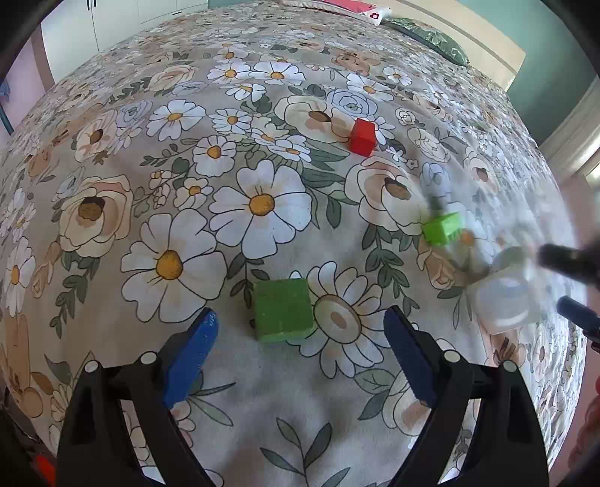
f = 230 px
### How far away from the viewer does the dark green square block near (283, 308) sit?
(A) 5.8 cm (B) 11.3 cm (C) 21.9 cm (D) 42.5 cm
(B)

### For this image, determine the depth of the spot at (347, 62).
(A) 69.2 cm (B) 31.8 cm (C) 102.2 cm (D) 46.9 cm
(B)

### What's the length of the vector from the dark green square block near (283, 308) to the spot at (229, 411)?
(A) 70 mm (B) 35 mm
(A)

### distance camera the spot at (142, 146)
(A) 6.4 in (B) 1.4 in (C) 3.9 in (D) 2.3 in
(A)

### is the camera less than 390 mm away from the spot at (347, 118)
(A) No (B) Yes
(B)

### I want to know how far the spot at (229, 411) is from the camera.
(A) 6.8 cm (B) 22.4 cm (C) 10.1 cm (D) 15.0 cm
(C)

